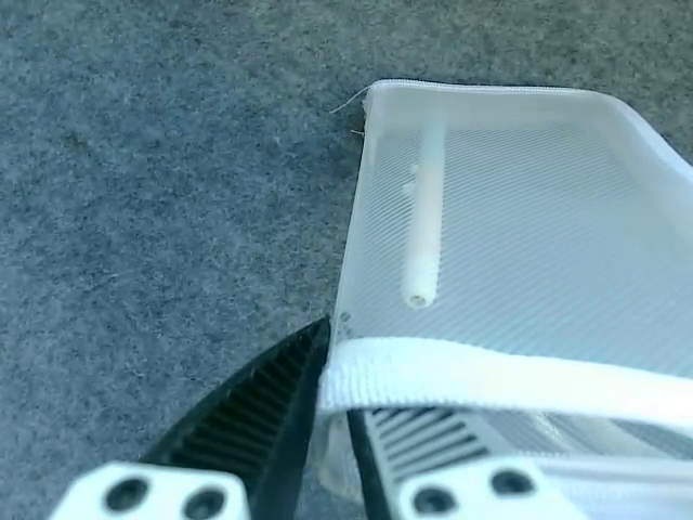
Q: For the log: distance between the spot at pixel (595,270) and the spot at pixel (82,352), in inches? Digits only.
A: 11.3
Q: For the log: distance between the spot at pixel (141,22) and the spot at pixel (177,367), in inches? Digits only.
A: 9.3
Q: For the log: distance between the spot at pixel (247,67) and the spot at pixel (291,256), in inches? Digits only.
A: 5.3
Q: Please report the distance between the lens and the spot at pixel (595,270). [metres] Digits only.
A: 0.242
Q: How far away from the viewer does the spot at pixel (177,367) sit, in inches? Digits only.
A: 11.4
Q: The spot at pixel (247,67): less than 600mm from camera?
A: yes
